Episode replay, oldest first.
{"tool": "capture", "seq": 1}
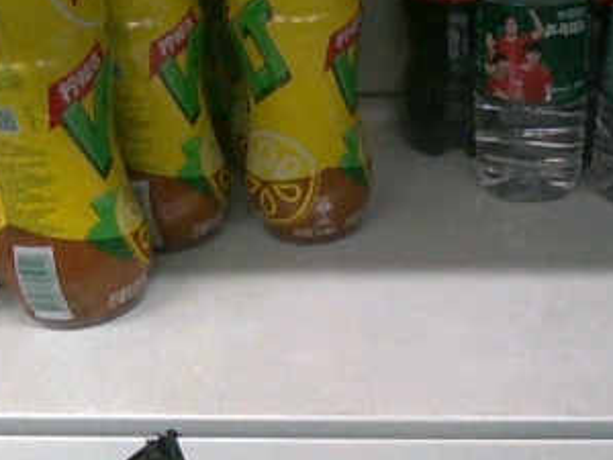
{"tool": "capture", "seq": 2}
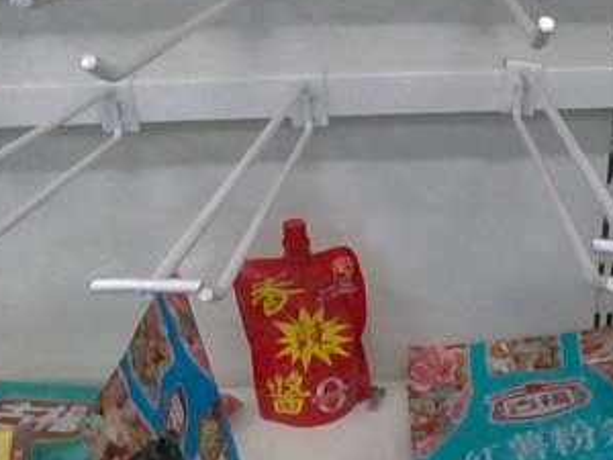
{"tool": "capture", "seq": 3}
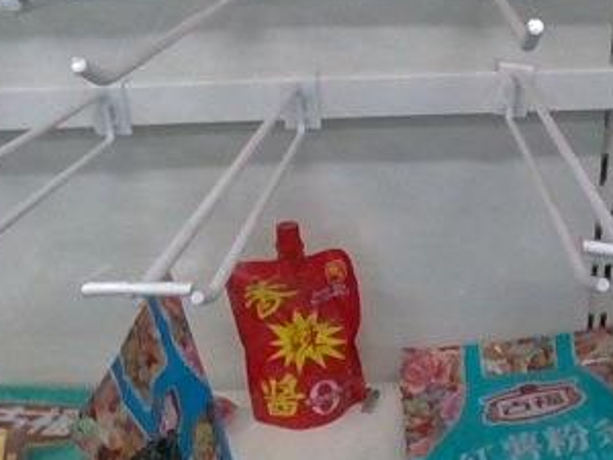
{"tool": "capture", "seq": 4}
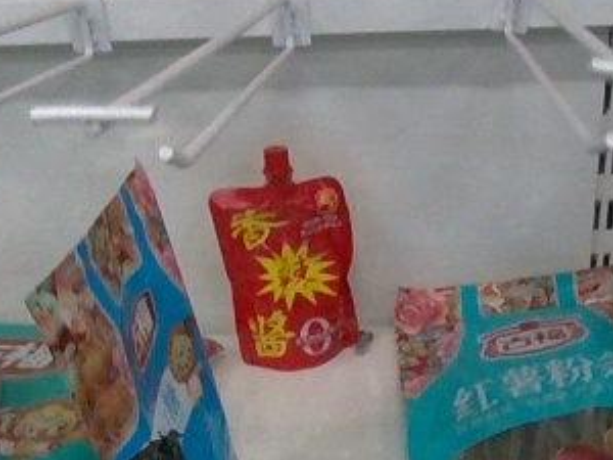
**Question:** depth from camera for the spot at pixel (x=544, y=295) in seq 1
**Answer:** 37.9 centimeters

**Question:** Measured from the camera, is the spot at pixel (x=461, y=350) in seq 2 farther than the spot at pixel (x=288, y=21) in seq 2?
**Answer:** yes

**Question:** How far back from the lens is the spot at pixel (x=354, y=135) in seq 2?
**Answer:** 61.4 centimeters

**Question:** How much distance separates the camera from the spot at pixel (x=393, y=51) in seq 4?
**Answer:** 58.7 centimeters

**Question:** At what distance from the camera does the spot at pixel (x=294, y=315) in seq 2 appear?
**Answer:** 63.2 centimeters

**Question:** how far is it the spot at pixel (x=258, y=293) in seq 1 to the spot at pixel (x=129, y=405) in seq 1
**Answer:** 9.1 centimeters

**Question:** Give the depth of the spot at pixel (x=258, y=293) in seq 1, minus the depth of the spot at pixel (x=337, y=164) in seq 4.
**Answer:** -22.6 centimeters

